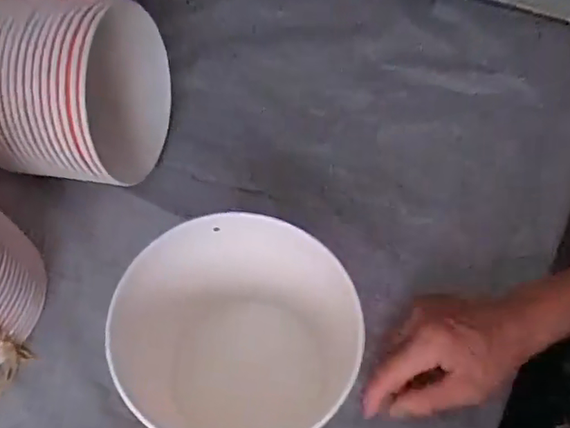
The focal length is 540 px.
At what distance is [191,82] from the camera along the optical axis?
2.037 ft

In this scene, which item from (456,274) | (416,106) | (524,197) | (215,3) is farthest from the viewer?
(215,3)

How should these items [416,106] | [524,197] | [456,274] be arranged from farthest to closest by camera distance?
[416,106], [524,197], [456,274]

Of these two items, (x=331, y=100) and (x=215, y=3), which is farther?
(x=215, y=3)

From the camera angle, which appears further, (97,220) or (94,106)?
(94,106)

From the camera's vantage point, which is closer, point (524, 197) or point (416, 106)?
point (524, 197)

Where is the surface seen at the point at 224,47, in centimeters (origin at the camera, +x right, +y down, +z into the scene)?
(-7.3, -19.8, 64.3)

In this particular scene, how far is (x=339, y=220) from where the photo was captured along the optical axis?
53.7cm

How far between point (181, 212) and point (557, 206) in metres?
0.370

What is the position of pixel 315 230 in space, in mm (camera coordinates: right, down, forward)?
(29, 16, 528)

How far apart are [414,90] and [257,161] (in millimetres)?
201

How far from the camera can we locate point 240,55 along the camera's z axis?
640mm

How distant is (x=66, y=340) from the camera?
0.478m

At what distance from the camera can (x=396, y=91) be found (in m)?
0.618

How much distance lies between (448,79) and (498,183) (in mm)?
140

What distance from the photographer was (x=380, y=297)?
0.488 meters

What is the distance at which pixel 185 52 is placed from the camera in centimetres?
63.4

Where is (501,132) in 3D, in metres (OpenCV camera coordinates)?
(0.231, -0.087, 0.598)

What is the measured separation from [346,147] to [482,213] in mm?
153

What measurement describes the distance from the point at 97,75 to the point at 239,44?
17.0cm

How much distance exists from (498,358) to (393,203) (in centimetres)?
19.3

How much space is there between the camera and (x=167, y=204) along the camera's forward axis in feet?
1.771

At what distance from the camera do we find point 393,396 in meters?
0.417
